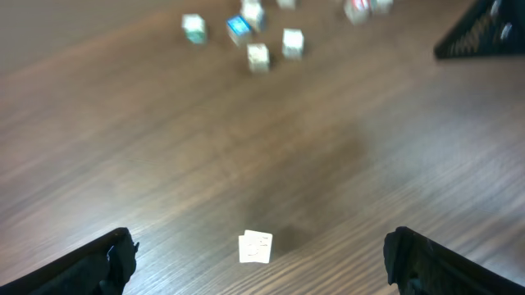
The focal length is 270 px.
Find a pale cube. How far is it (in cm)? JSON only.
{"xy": [194, 24], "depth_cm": 46.4}
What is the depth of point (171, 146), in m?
0.42
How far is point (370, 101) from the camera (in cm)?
44.1
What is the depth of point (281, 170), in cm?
40.4
